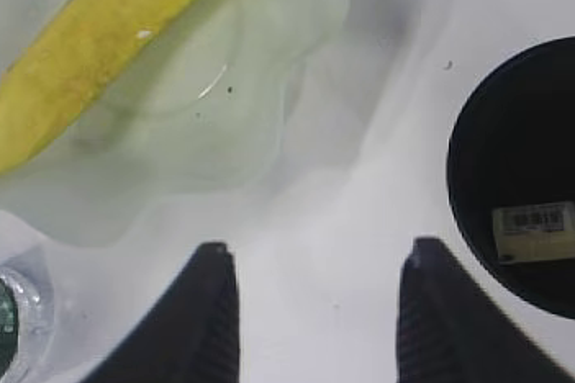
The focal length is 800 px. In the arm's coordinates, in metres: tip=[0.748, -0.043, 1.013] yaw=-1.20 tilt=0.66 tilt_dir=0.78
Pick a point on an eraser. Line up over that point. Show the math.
Eraser: at (541, 231)
Spot straight below the gripper: (462, 242)
Offset right in the image: about 0.032 m
Offset up in the image: about 0.003 m
Image right, in the arm's axes = (cos(yaw), sin(yaw)) = (cos(-1.20), sin(-1.20)) = (0.362, -0.932)
Image up, in the arm's axes = (-sin(yaw), cos(yaw)) = (0.932, 0.362)
Move = offset right * image right + offset up * image up = 0.032 * (0.362, -0.932) + 0.003 * (0.932, 0.362) = (0.014, -0.029) m
Goal = tip + move = (0.748, -0.043) + (0.014, -0.029) = (0.762, -0.072) m
Length of the move = sqrt(0.014^2 + (-0.029)^2) = 0.032 m
Lined up before the move (within 0.02 m)? 0.032 >= 0.02, so no
